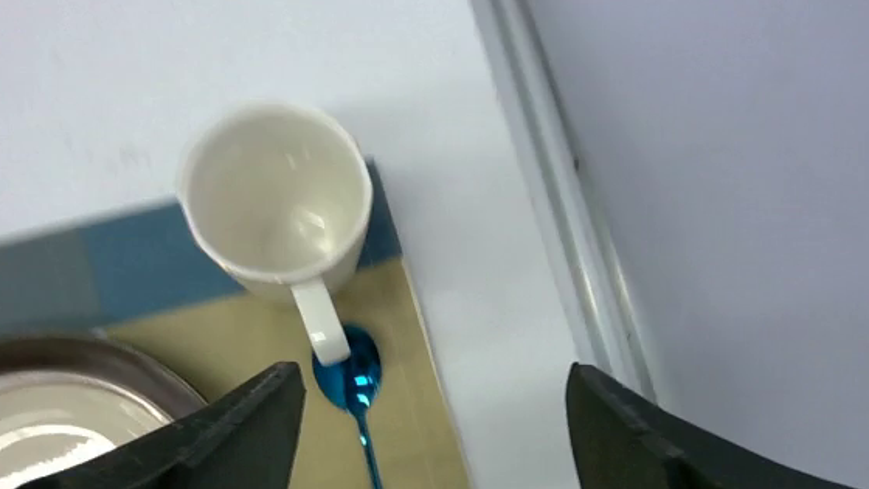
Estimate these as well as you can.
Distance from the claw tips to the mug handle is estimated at 0.134 meters.
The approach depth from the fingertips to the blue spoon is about 0.106 meters.
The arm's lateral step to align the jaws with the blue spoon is 0.048 meters to the left.
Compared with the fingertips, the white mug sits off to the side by 0.081 meters to the left.
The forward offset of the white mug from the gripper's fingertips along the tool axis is 0.162 meters.
